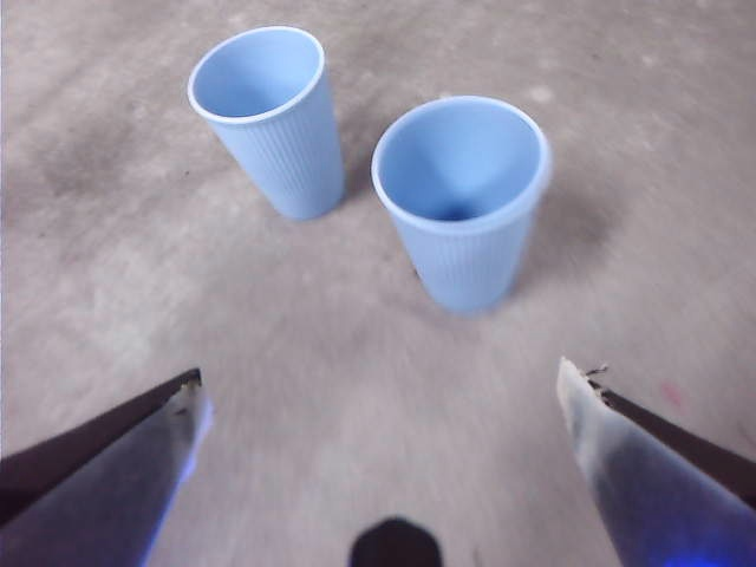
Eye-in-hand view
(1) To center the gripper on the cup near (258,88), go left or right?
Solution: left
(2) How far in front of the tool tip does the cup near (258,88) sit along the gripper's axis, ignoring sideways offset? Give it in metres.
Solution: 0.257 metres
(3) Vertical offset of the cup near (258,88) w.r.t. gripper axis, gripper frame. Give it in metres.
Solution: up by 0.064 metres
